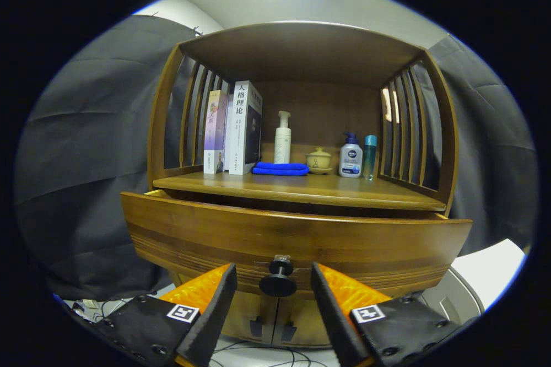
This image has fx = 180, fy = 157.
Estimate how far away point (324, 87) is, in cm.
49.3
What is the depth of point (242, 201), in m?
0.275
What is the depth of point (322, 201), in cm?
23.6
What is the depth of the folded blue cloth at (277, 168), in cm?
43.1
